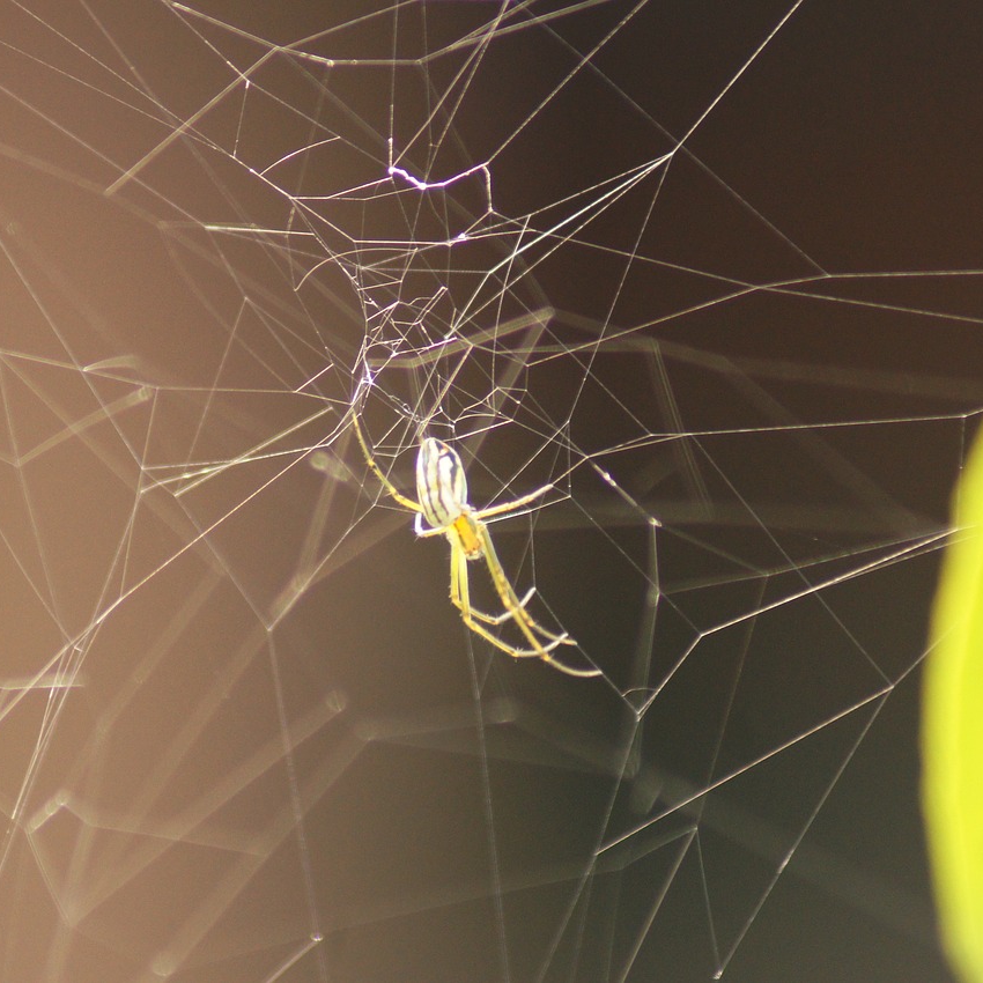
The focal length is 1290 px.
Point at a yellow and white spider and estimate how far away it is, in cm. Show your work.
Position in the image: (470, 545)
Opposite edges: (354, 412), (576, 675)
Apparent size = √((576 - 354)² + (675 - 412)²) = 344 px
Real size ≈ 1.9 cm
Distance = focal length · real size / apparent size = 1290 · 1.9 / 344 = 7.1 cm
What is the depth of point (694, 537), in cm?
7.3
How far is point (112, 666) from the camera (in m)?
0.066
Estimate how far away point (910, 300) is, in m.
0.064
